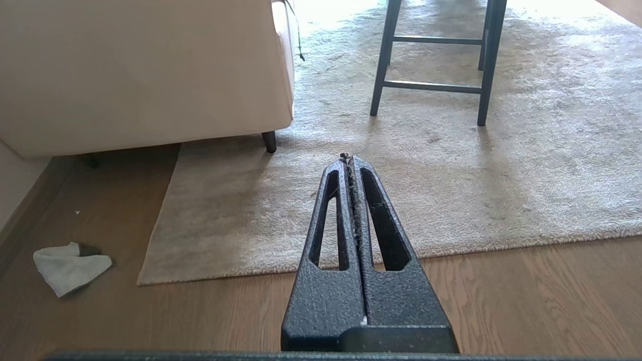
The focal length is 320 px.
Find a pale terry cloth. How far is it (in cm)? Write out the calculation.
Pixel: (67, 269)
Edge pixels: (65, 245), (84, 284)
Size in the image = √((84 − 65)² + (284 − 245)²) = 43 px
Physical size ≈ 11.9 cm
Depth = focal length × physical size ÷ size in the image = 320 × 11.9 ÷ 43 = 88.6 cm
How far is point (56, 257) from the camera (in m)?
0.837
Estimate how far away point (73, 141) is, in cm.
94.2
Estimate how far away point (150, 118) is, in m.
0.898
